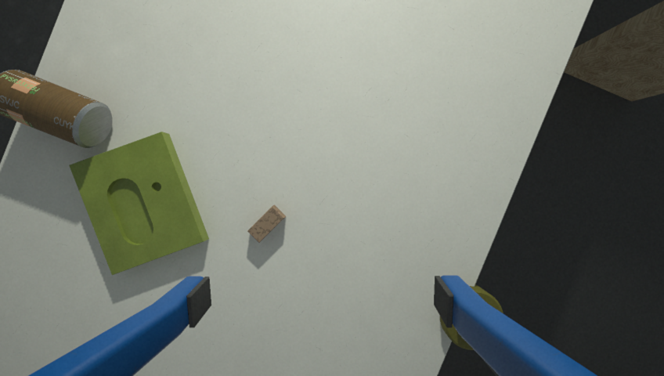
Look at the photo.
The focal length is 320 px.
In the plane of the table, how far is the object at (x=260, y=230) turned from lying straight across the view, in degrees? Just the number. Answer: 45
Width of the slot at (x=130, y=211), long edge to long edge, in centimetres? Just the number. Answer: 5
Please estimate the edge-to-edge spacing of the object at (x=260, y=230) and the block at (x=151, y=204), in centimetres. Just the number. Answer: 6
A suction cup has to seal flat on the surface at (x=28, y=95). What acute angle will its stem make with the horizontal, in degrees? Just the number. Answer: 75
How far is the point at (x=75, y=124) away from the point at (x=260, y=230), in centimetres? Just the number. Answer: 27
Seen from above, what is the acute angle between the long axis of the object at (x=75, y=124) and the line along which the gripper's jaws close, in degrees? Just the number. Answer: 22
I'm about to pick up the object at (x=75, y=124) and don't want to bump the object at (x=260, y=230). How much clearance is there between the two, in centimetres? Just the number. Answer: 24
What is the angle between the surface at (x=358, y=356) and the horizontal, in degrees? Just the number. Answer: 0
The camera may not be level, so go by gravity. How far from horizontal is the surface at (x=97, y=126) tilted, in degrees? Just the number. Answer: 90
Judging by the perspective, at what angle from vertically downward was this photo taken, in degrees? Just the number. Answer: 2
